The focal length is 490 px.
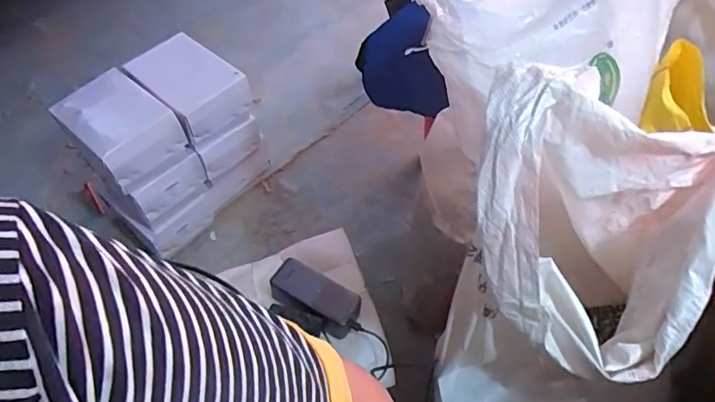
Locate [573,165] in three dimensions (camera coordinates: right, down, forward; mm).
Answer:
(209, -34, 478)

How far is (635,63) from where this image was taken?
628 mm

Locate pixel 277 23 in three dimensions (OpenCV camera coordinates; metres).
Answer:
(-0.229, -0.508, 1.411)

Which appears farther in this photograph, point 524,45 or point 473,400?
point 473,400

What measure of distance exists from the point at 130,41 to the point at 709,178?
56.58 inches

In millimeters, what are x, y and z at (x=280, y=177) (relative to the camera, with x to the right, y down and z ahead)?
(-170, -52, 1089)

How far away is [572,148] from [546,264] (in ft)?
0.39

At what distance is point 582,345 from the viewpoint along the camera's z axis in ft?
1.57

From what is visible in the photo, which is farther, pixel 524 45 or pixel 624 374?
pixel 524 45

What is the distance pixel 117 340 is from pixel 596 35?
57.9 centimetres

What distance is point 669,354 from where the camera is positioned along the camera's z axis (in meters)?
0.45

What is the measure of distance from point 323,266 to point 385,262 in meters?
0.20

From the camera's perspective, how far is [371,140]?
3.720ft

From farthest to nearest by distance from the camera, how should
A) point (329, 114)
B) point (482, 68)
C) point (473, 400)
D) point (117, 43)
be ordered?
1. point (117, 43)
2. point (329, 114)
3. point (473, 400)
4. point (482, 68)

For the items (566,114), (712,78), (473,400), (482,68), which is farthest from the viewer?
(712,78)

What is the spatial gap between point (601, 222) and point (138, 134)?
2.268ft

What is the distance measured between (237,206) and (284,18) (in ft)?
2.11

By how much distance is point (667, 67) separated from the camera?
62.9cm

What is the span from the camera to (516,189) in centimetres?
39.7

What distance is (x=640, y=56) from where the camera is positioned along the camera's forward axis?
2.057 ft

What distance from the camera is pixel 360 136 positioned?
3.766 feet

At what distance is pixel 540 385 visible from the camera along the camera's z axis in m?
0.59

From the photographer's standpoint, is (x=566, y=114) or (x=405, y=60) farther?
(x=405, y=60)
